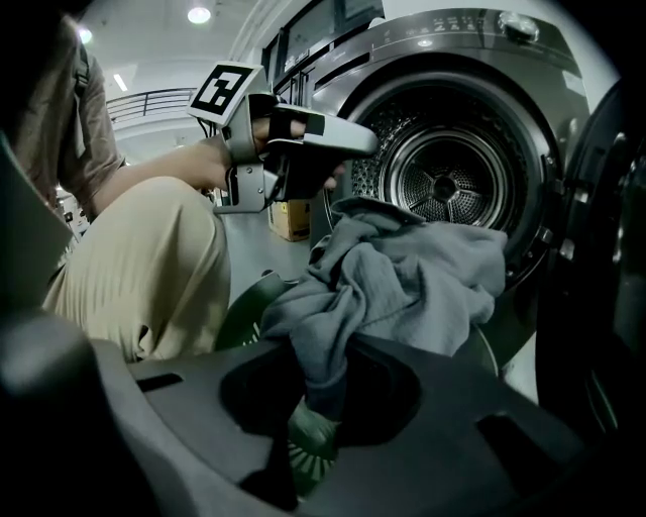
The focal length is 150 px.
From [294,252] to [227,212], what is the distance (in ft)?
3.323

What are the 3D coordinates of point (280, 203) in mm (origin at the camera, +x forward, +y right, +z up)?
(1225, -350, 438)

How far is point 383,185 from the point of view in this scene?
0.673m

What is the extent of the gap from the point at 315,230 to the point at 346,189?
15.3 cm

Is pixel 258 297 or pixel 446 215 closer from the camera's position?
pixel 258 297

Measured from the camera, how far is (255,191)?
139 mm

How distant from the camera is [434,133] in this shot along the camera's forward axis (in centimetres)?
43.6

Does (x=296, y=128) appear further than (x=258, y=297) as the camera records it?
No

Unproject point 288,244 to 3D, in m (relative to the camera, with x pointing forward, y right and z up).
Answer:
(1.279, -0.285, 0.089)

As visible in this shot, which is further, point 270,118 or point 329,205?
point 329,205

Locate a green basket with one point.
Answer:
(243, 304)

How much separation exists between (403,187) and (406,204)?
0.276 ft

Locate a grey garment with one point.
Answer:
(404,284)

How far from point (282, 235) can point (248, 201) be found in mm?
1288

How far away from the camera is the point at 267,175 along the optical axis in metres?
0.135

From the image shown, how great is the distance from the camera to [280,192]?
177mm

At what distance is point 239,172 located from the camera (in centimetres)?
12.8

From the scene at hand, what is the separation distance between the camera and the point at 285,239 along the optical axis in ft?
4.495

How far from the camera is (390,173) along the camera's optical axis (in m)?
0.632
